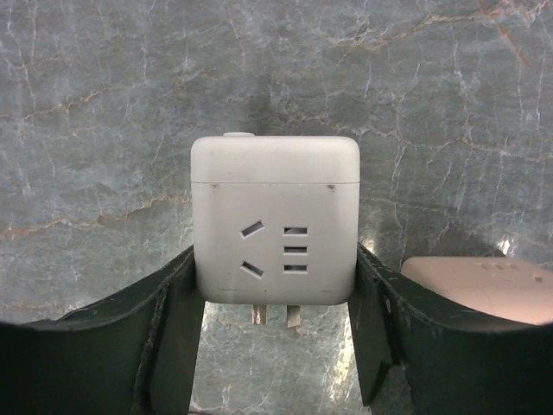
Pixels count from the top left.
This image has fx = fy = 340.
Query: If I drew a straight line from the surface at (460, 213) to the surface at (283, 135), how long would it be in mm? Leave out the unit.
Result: 94
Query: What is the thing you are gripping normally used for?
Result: It is used to connect electrical devices to a wall outlet.
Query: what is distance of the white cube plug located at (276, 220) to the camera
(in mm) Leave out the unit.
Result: 105
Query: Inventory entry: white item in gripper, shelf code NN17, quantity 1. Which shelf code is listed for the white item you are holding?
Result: Shelf code NN17
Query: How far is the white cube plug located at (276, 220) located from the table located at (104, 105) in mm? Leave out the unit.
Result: 116
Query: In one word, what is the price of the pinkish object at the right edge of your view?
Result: Unknown
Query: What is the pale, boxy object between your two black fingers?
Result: It is a plug adapter with socket slots on its face.
